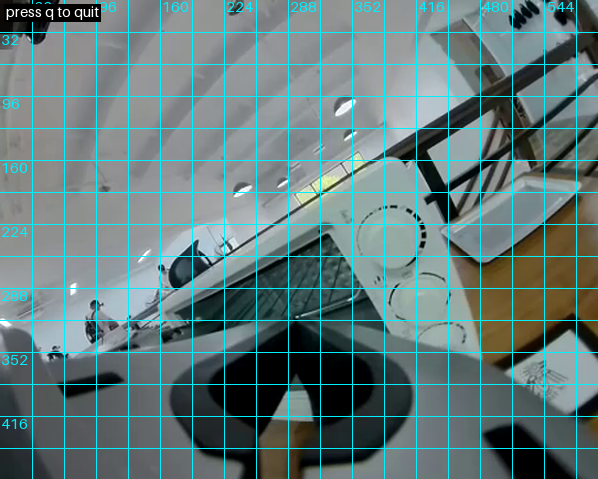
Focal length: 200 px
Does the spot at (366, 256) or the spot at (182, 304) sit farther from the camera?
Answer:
The spot at (182, 304)
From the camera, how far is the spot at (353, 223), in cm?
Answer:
About 15.3 cm
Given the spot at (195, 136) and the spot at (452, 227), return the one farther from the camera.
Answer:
The spot at (195, 136)
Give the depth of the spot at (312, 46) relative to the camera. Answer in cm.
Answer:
About 265.6 cm
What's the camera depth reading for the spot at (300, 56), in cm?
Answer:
About 280.3 cm
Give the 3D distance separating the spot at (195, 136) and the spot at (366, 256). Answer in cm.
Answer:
About 447.3 cm
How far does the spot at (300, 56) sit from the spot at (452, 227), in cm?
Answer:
About 414.4 cm
